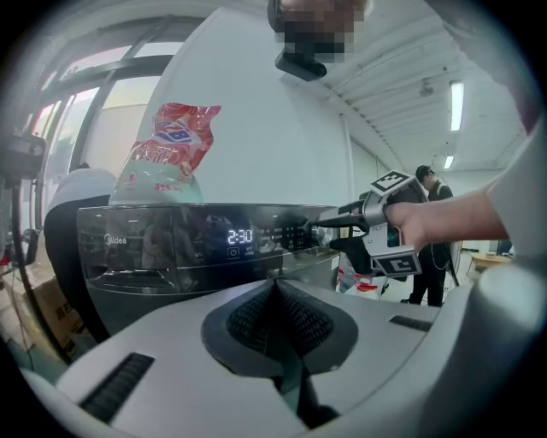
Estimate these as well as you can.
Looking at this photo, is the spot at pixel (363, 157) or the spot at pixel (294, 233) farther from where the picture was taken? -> the spot at pixel (363, 157)
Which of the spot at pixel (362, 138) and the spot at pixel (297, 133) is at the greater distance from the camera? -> the spot at pixel (362, 138)
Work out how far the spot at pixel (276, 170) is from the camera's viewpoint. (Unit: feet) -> 4.0 feet
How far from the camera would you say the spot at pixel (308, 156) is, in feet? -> 4.7 feet
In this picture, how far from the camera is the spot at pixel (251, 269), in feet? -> 0.7 feet
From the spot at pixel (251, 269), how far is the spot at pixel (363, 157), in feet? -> 11.6 feet
